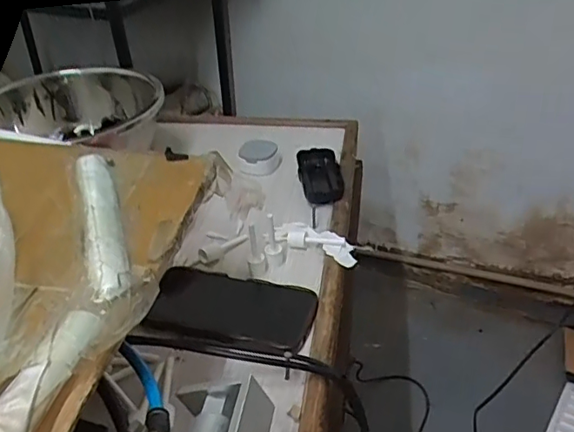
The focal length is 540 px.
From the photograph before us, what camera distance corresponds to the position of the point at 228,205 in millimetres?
694

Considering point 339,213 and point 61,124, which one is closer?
point 339,213

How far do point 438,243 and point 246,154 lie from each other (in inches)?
38.53

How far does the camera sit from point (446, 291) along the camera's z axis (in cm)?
164.0

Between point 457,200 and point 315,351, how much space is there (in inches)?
42.90

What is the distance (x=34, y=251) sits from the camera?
400 millimetres

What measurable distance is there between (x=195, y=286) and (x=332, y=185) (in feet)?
0.78

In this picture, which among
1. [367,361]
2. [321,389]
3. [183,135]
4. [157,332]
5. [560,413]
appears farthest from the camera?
[367,361]

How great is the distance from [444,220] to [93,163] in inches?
49.19

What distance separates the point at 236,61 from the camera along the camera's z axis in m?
1.57

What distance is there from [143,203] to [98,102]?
1.488ft

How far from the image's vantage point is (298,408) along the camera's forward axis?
445 millimetres

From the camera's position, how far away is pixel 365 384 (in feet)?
4.33

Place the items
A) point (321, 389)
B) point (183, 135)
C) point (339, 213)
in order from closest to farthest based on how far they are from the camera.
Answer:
point (321, 389) < point (339, 213) < point (183, 135)

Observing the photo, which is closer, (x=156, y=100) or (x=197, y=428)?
(x=197, y=428)

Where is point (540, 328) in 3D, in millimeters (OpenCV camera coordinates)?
(716, 318, 1528)

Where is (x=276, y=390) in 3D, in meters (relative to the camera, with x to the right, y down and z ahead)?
(-0.009, 0.149, 0.463)

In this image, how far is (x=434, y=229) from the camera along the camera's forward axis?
1.58 meters

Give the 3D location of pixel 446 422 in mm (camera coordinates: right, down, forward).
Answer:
(385, 498, 1306)

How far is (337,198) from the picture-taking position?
0.71 meters

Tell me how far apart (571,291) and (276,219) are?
1099 millimetres

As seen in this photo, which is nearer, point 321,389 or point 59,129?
point 321,389

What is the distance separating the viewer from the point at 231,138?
85.1 centimetres
